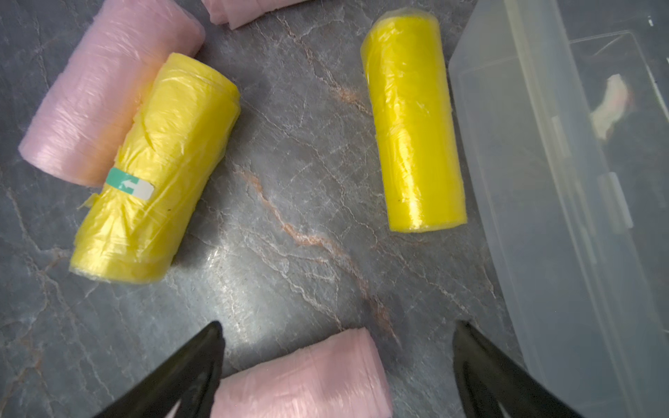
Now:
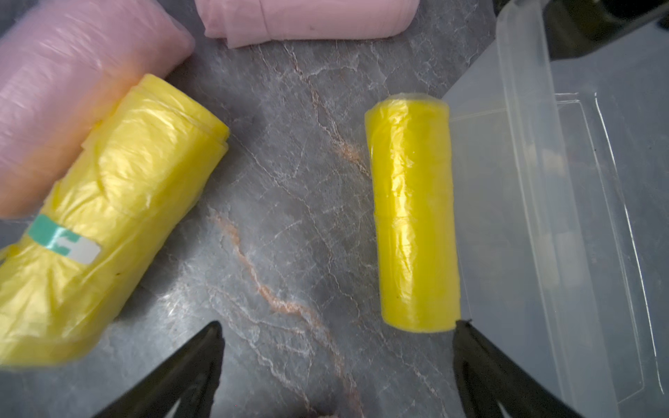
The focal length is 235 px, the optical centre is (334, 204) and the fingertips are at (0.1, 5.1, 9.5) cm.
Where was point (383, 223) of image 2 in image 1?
[382, 136]
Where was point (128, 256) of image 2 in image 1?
[174, 195]
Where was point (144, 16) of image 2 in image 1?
[162, 10]
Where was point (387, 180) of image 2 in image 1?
[381, 95]
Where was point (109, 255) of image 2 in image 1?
[160, 193]
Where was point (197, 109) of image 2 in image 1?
[209, 71]
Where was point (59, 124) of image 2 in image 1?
[117, 105]
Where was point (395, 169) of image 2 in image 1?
[388, 82]
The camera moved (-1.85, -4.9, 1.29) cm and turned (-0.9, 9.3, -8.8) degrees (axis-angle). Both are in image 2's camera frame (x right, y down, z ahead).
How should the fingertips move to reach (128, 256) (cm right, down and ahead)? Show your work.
In image 1: (174, 195)
Lens distortion: small
Without the rotation = (174, 195) rotated by (0.9, -9.3, 8.8) degrees = (115, 159)
Shift in y = 159 - 256 = -97 px
Pixels from centre = 159 - 204 = -45 px
Depth = (focal length × move down - pixels from centre × move ahead) / shift = (235 × (-4.9) - (-45) × 1.29) / (-97) = (-1151.5 - (-58.05)) / (-97) = -1093.45 / (-97) = 11.3 cm
Right of the camera ≈ -10.0 cm
Down from the camera ≈ 2.3 cm
Offset = (right, down, depth) - fingertips = (-10.0, 2.3, 11.3) - (0.1, 5.1, 9.5) = (-10.1, -2.8, 1.8) cm
Would closing now pinch that exact spot? no
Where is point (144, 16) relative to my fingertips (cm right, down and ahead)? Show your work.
In image 1: (162, 10)
Lens distortion: small
Without the rotation = (162, 10) rotated by (0.9, -9.3, 8.8) degrees = (131, -55)
Shift in y = -55 - 16 = -71 px
Pixels from centre = -55 - 204 = -259 px
Depth = (focal length × move down - pixels from centre × move ahead) / shift = (235 × (-4.9) - (-259) × 1.29) / (-71) = (-1151.5 - (-334.11)) / (-71) = -817.39 / (-71) = 11.5 cm
Right of the camera ≈ -9.4 cm
Down from the camera ≈ -8.6 cm
Offset = (right, down, depth) - fingertips = (-9.4, -8.6, 11.5) - (0.1, 5.1, 9.5) = (-9.5, -13.7, 2.0) cm
Would closing now pinch that exact spot? no
